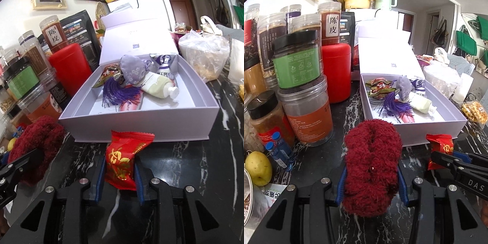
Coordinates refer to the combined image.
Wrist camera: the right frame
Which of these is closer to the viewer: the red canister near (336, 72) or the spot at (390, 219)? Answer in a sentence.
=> The red canister near (336, 72) and the spot at (390, 219) differ in depth, and the closer of them is the spot at (390, 219).
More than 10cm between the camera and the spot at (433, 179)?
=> Yes.
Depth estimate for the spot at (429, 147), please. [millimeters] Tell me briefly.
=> The spot at (429, 147) appears at a camera distance of 213mm.
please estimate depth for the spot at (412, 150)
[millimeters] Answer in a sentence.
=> From the viewpoint of this photo, the spot at (412, 150) is 207mm away.
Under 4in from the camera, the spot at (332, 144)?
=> No.
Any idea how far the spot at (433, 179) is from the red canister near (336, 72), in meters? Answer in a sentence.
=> The 3D distance between the spot at (433, 179) and the red canister near (336, 72) comes to 0.296m.
